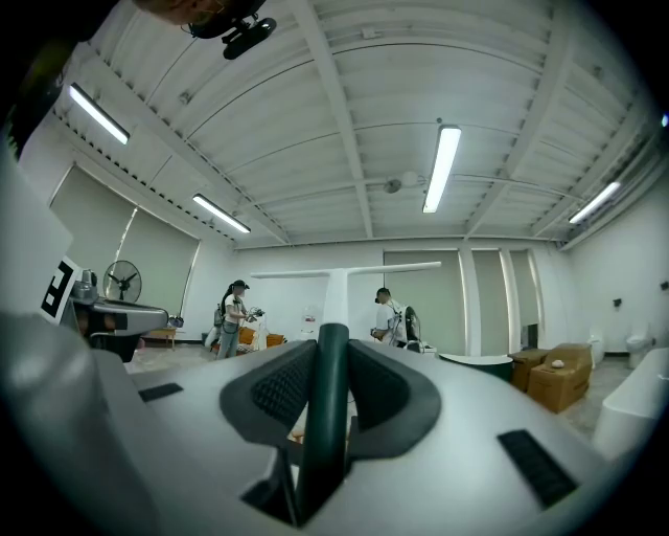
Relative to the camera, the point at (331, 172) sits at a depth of 71.4 in.
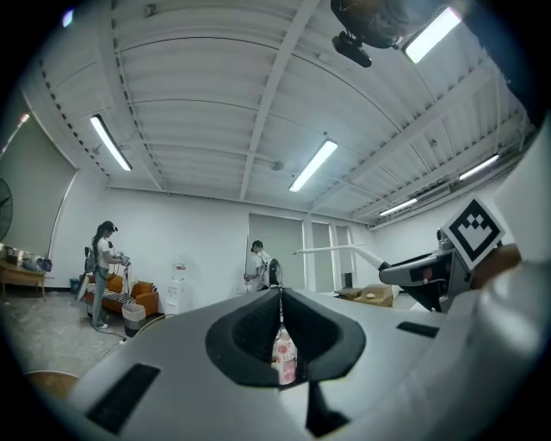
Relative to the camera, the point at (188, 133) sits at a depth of 55.9 in.
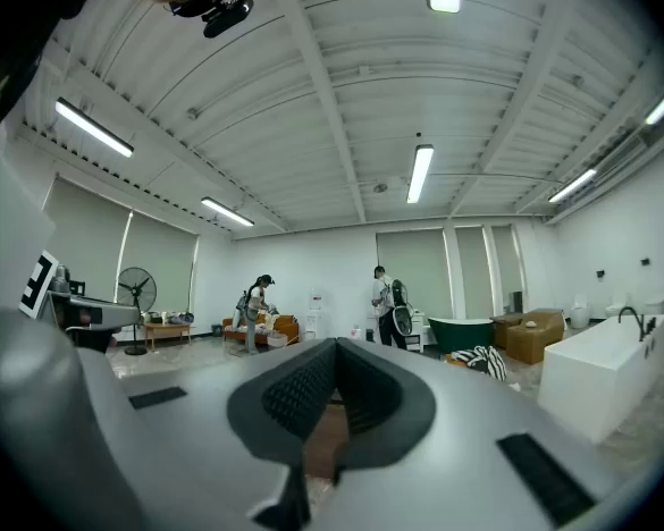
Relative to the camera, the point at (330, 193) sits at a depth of 111.9 in.
